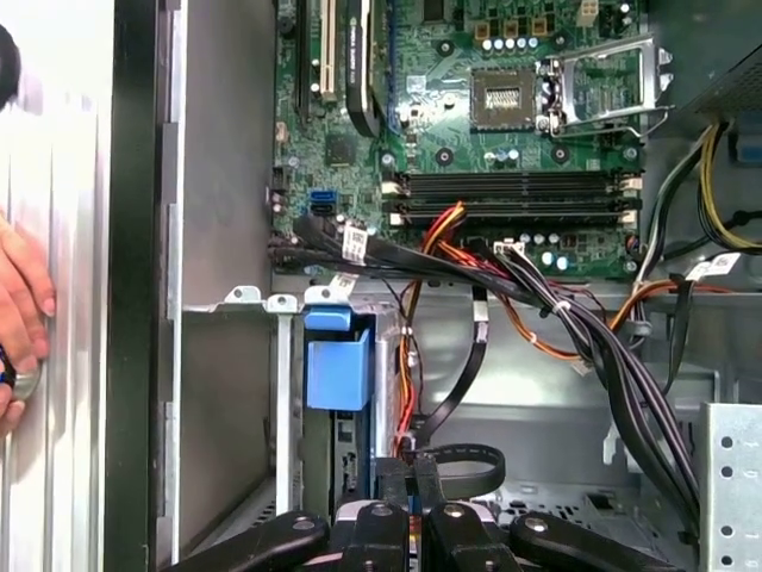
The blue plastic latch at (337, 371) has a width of 23 mm.
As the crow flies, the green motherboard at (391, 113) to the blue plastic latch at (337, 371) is 196 mm.
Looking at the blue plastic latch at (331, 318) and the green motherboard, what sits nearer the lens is the blue plastic latch.
